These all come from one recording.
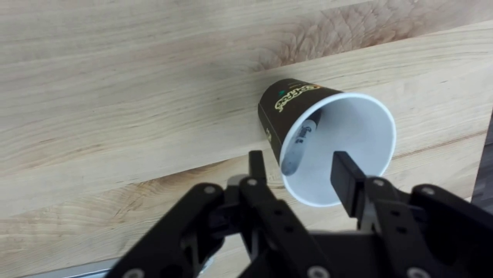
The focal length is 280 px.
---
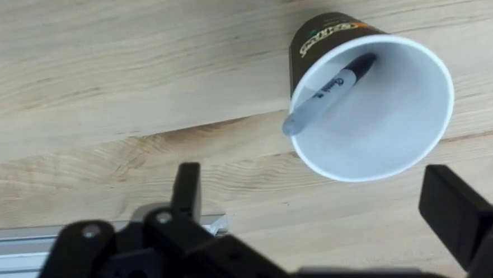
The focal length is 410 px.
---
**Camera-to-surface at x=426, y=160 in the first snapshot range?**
373mm.

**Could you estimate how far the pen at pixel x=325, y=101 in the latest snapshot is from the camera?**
230mm.

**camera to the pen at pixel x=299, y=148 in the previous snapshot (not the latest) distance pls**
197mm.

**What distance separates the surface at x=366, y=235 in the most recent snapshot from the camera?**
418mm.

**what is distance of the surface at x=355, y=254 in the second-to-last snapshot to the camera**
86mm.

